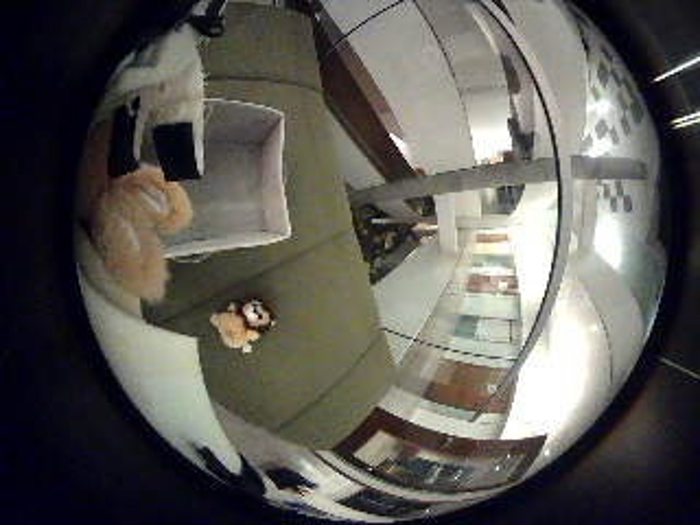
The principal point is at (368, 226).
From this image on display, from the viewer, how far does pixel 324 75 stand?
353.3cm

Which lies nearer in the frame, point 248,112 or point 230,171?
point 248,112

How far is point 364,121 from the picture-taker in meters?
4.747

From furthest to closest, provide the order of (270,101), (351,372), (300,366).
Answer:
(351,372) > (300,366) > (270,101)

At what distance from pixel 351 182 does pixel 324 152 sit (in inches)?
219.29

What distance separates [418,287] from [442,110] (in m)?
4.018

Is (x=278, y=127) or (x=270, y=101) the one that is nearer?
(x=278, y=127)

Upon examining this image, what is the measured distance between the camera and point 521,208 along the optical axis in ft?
16.917

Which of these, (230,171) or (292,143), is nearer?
(230,171)

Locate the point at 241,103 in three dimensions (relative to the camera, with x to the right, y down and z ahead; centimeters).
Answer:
(-21.7, -19.9, 18.8)

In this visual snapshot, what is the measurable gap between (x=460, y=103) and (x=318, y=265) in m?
4.052

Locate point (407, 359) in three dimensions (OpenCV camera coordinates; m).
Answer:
(0.547, 2.028, 1.954)

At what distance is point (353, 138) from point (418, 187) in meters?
2.399

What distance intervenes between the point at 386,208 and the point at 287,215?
273.98 inches

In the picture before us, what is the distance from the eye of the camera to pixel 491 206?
643.7 cm

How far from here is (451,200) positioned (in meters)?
4.756

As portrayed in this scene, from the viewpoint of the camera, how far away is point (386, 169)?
5.587 meters

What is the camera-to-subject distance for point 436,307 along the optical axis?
2859mm

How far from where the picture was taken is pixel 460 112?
115.24 inches

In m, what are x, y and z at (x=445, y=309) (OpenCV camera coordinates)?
(1.522, 1.784, 2.968)

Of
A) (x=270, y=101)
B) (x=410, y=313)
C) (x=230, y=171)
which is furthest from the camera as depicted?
(x=410, y=313)

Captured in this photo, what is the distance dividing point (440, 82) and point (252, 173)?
3835 millimetres

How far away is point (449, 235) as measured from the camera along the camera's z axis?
5066 millimetres
